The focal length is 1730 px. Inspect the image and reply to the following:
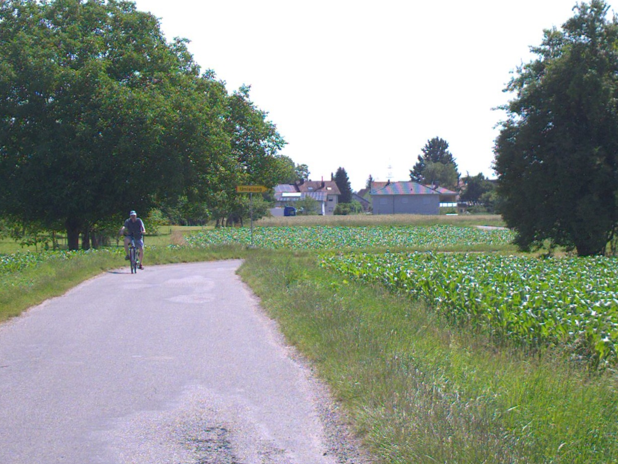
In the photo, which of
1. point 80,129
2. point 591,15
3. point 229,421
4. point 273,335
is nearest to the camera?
point 229,421

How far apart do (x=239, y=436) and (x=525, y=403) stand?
1.91 meters

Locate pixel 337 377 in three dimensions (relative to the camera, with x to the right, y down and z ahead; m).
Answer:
(0.24, 1.25, 15.04)

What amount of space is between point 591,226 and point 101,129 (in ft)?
75.0

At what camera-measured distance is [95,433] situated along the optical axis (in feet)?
37.6

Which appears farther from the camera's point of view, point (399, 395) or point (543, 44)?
point (543, 44)

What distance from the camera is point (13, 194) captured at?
7762cm

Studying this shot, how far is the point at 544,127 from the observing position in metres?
66.5

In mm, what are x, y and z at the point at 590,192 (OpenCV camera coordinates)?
(10548, -1459, 65044)

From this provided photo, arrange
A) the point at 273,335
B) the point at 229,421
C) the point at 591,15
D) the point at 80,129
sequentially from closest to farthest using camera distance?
the point at 229,421 < the point at 273,335 < the point at 591,15 < the point at 80,129

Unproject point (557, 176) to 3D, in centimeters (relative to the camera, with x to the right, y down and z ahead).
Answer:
(933, -207, 6513)

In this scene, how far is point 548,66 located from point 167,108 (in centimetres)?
1708

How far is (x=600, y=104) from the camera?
66.1m

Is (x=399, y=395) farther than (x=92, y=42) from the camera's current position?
No

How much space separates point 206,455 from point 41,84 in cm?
6765

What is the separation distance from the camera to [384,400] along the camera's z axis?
12.2m

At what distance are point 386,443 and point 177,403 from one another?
3.12 meters

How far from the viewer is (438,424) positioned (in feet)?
32.8

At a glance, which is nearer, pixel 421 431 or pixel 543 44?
pixel 421 431

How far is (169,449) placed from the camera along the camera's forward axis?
10.7 metres

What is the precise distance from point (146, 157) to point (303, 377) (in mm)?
61601

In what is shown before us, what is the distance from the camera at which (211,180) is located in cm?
7798

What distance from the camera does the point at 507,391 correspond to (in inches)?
497
